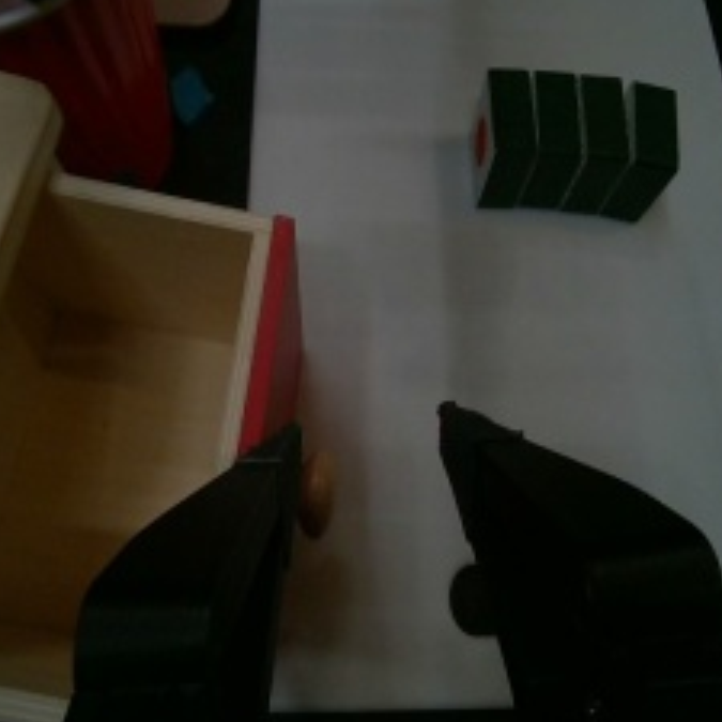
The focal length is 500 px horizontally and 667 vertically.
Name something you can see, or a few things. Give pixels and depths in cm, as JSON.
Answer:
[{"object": "sushi", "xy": [575, 142], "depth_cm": 24.0}]

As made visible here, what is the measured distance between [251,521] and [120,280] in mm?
151

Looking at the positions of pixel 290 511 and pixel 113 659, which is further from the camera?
pixel 290 511

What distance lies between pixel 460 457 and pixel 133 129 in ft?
0.64

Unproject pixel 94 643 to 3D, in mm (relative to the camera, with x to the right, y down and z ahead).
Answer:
(-37, 29, 69)

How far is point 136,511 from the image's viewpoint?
22.2 centimetres

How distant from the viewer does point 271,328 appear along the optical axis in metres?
0.15

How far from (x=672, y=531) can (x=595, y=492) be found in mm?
14

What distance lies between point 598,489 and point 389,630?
15.2cm

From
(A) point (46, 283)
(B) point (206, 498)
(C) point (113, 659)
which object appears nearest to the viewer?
(C) point (113, 659)

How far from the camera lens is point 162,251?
0.18 meters

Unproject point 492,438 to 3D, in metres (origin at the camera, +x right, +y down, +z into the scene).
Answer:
(0.031, 0.014, 0.118)

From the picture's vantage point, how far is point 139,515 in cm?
22.2

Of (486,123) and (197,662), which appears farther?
(486,123)

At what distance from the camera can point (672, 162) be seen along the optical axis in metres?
0.24

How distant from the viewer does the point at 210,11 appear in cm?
30.3

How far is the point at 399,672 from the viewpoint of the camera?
217 mm

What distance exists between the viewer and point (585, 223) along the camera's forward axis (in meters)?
0.28
